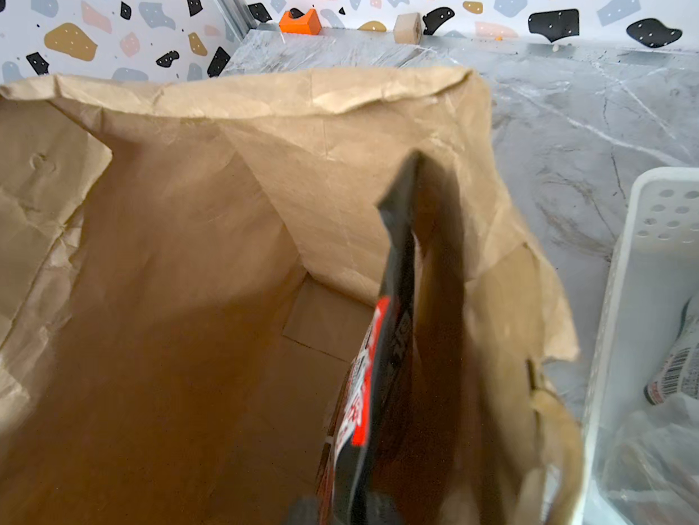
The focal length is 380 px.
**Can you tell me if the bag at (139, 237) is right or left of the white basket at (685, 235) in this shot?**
left

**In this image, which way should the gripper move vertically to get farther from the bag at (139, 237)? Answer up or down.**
down

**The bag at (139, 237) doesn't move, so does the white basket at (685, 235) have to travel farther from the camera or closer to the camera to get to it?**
closer

